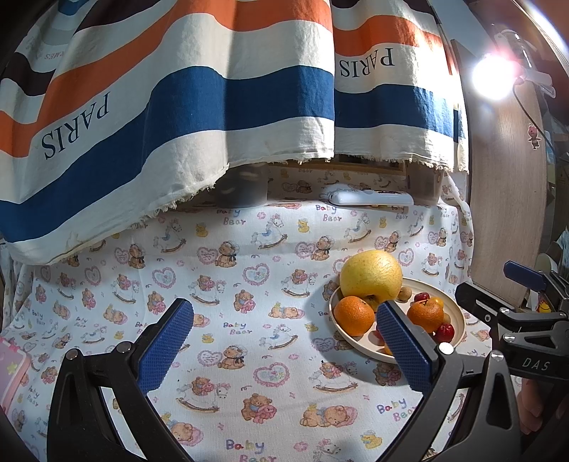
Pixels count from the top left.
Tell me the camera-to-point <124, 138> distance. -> 17 centimeters or so.
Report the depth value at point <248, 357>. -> Maybe 21 centimeters.
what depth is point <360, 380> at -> Looks like 17 centimeters.
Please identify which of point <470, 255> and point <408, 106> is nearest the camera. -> Pretty sure it's point <408, 106>.
